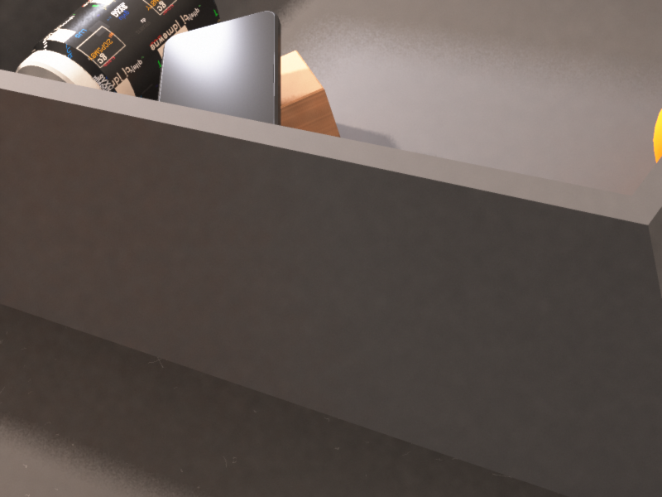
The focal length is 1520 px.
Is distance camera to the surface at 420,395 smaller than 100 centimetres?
Yes.
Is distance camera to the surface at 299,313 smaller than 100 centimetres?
Yes.
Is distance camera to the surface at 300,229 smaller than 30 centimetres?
No.
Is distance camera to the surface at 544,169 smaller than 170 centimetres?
Yes.
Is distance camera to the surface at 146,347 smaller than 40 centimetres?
No.
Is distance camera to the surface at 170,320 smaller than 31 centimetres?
No.
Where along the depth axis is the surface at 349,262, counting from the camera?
Approximately 63.3 centimetres.
